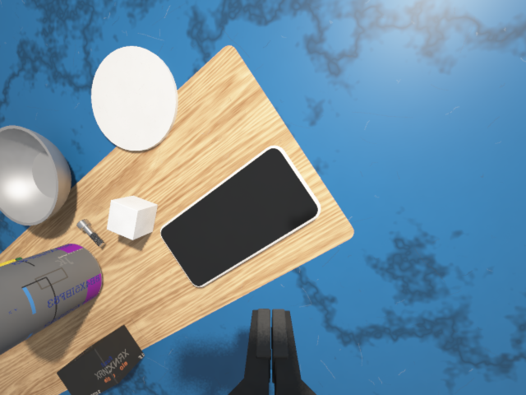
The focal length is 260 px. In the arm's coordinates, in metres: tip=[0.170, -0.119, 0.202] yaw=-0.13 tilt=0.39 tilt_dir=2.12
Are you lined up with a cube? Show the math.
Cube: at (131, 216)
Spot straight below the gripper: (297, 250)
Error right in the picture ≈ -0.155 m
Error up in the picture ≈ 0.026 m
Picture right, in the arm's axes = (cos(yaw), sin(yaw)) = (cos(-0.13), sin(-0.13)) = (0.992, -0.130)
Picture up, in the arm's axes = (-sin(yaw), cos(yaw)) = (0.130, 0.992)
Move = error right · picture right + error up · picture up = -0.155 · (0.992, -0.130) + 0.026 · (0.130, 0.992) = (-0.150, 0.046) m
Goal = tip + move = (0.170, -0.119) + (-0.150, 0.046) = (0.020, -0.073) m
Length of the move = √((-0.150)² + 0.046²) = 0.157 m
Lined up (within 0.02 m)? 0.157 ≥ 0.02, so no
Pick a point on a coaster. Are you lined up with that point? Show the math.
Coaster: at (134, 98)
Spot straight below the gripper: (297, 250)
Error right in the picture ≈ -0.167 m
Error up in the picture ≈ 0.140 m
Picture right, in the arm's axes = (cos(yaw), sin(yaw)) = (cos(-0.13), sin(-0.13)) = (0.992, -0.130)
Picture up, in the arm's axes = (-sin(yaw), cos(yaw)) = (0.130, 0.992)
Move = error right · picture right + error up · picture up = -0.167 · (0.992, -0.130) + 0.140 · (0.130, 0.992) = (-0.147, 0.161) m
Goal = tip + move = (0.170, -0.119) + (-0.147, 0.161) = (0.023, 0.042) m
Length of the move = √((-0.147)² + 0.161²) = 0.218 m
Lined up (within 0.02 m)? 0.218 ≥ 0.02, so no
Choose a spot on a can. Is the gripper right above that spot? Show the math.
Can: at (44, 290)
Spot straight below the gripper: (297, 250)
Error right in the picture ≈ -0.229 m
Error up in the picture ≈ -0.044 m
Picture right, in the arm's axes = (cos(yaw), sin(yaw)) = (cos(-0.13), sin(-0.13)) = (0.992, -0.130)
Picture up, in the arm's axes = (-sin(yaw), cos(yaw)) = (0.130, 0.992)
Move = error right · picture right + error up · picture up = -0.229 · (0.992, -0.130) + (-0.044) · (0.130, 0.992) = (-0.233, -0.014) m
Goal = tip + move = (0.170, -0.119) + (-0.233, -0.014) = (-0.063, -0.133) m
Length of the move = √((-0.233)² + (-0.014)²) = 0.233 m
Lined up (within 0.02 m)? 0.233 ≥ 0.02, so no
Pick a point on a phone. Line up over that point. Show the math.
Phone: at (241, 217)
Spot straight below the gripper: (297, 250)
Error right in the picture ≈ -0.053 m
Error up in the picture ≈ 0.028 m
Picture right, in the arm's axes = (cos(yaw), sin(yaw)) = (cos(-0.13), sin(-0.13)) = (0.992, -0.130)
Picture up, in the arm's axes = (-sin(yaw), cos(yaw)) = (0.130, 0.992)
Move = error right · picture right + error up · picture up = -0.053 · (0.992, -0.130) + 0.028 · (0.130, 0.992) = (-0.049, 0.035) m
Goal = tip + move = (0.170, -0.119) + (-0.049, 0.035) = (0.121, -0.084) m
Length of the move = √((-0.049)² + 0.035²) = 0.060 m
Lined up before moving (within 0.02 m)? 0.060 ≥ 0.02, so no
